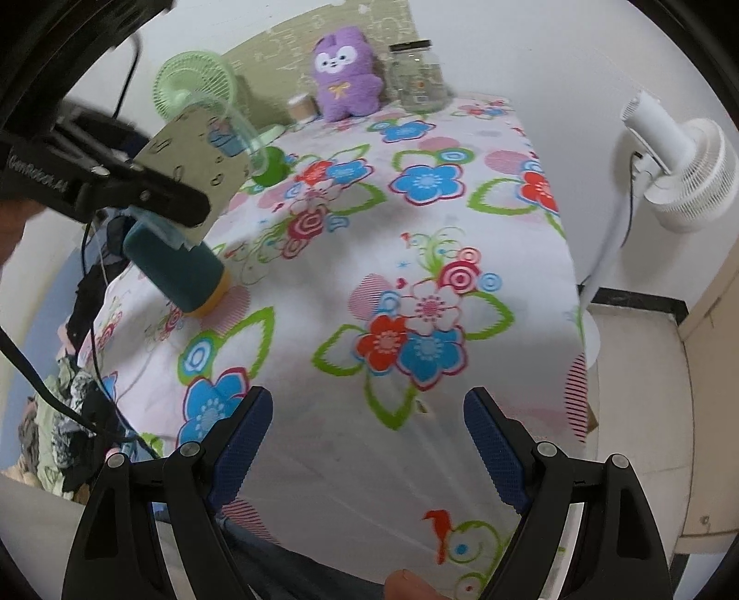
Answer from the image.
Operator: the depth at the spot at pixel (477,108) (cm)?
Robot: 37.5
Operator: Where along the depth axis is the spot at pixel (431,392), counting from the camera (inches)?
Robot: 5.9
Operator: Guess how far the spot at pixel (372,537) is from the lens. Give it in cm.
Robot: 11.3
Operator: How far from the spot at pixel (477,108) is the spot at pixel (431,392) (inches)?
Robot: 19.3
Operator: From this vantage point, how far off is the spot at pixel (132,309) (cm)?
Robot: 31.7
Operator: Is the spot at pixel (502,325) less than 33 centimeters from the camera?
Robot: Yes
